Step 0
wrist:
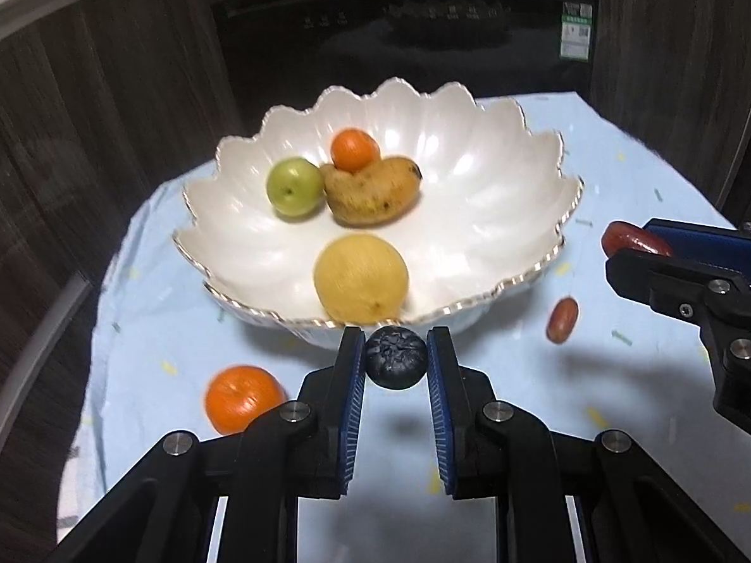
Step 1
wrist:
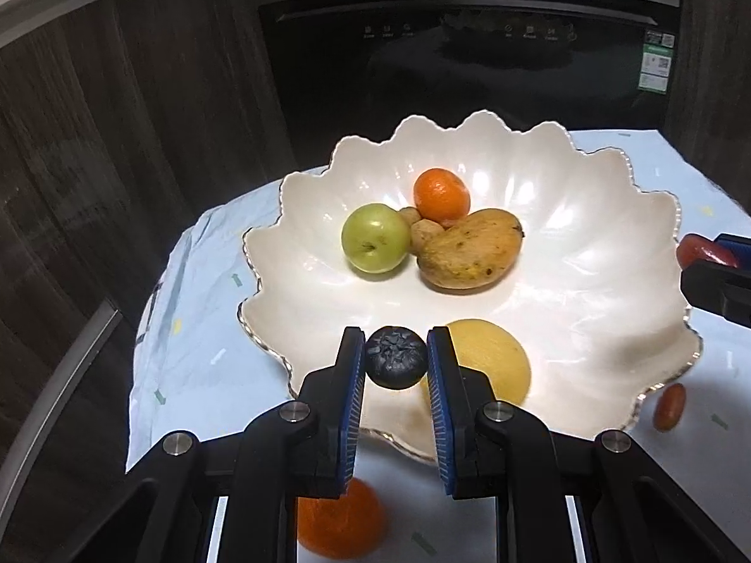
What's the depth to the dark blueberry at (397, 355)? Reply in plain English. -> Around 11.4 cm.
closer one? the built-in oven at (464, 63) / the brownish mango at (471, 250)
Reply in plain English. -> Looks like the brownish mango.
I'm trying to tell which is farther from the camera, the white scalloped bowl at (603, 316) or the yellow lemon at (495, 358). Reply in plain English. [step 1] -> Farther: the white scalloped bowl
